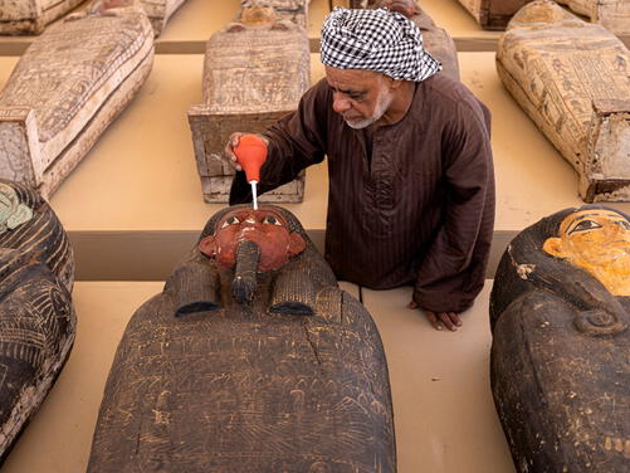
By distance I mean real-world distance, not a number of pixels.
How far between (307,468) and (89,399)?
101 centimetres

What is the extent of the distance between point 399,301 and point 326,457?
116cm

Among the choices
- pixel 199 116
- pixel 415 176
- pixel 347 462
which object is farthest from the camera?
pixel 199 116

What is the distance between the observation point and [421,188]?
230 cm

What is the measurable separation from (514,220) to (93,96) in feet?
6.99

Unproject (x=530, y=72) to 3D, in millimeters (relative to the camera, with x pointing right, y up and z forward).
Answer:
(1122, 857, 3700)

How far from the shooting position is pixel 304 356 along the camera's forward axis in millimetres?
1764

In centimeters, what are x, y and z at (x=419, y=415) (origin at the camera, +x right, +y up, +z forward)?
(32, -55, 216)

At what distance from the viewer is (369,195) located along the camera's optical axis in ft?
7.77

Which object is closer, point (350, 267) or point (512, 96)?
point (350, 267)

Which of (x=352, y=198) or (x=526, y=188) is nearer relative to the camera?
(x=352, y=198)

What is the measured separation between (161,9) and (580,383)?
13.1 ft

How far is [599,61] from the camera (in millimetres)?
3603

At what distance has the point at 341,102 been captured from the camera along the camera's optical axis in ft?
6.75

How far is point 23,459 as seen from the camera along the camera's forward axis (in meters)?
2.01

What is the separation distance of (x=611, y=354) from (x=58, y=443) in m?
1.56

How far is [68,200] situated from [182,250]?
0.62 m

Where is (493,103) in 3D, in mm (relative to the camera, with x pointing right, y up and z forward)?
(1014, 754, 4020)

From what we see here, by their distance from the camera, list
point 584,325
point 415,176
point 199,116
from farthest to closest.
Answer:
point 199,116, point 415,176, point 584,325

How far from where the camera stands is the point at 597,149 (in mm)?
2953

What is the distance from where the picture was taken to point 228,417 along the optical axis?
1599 mm

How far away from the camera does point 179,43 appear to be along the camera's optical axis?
477cm

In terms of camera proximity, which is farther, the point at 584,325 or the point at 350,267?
the point at 350,267
